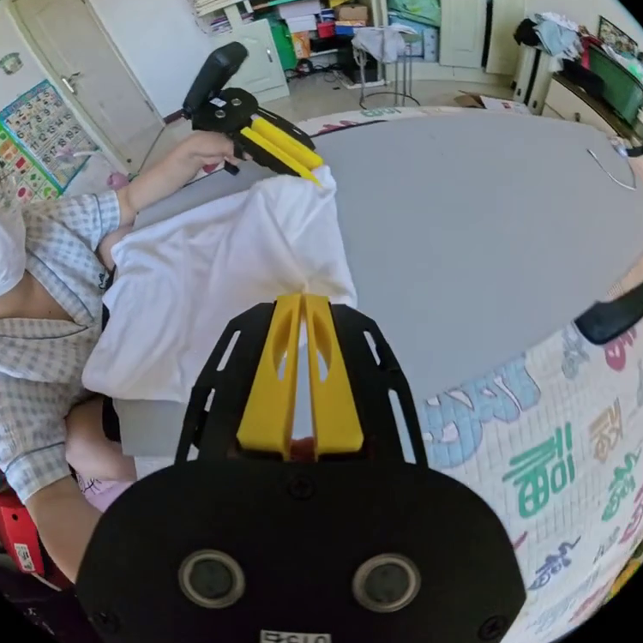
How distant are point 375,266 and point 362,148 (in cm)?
25.9

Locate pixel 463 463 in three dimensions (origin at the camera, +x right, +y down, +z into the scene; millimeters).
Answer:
(168, 169, 231)

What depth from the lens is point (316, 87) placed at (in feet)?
5.252

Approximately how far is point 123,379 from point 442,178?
62.6 cm

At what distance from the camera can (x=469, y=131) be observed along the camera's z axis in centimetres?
37.3

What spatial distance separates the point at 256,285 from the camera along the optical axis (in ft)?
1.025

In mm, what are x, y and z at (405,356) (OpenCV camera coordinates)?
(98, 41, 274)

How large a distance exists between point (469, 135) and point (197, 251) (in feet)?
1.993

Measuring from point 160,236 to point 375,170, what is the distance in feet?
1.403

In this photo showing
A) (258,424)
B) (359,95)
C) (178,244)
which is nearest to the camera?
(258,424)

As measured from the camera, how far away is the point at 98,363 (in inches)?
11.98

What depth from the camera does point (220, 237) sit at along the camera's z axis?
0.358 m

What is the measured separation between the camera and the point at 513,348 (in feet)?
0.841

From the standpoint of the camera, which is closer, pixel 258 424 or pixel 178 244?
pixel 258 424

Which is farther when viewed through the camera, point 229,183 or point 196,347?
point 229,183

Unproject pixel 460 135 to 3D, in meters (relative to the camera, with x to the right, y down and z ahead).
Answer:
(0.306, -0.381, 0.367)

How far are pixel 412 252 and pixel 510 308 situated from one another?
0.157m

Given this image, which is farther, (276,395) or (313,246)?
(313,246)

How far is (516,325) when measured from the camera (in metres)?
0.262

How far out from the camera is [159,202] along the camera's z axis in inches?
16.97

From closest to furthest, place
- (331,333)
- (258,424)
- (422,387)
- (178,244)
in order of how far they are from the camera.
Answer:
(258,424) → (331,333) → (422,387) → (178,244)

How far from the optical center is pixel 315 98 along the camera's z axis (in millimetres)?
1516

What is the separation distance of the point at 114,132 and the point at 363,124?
7.875 ft
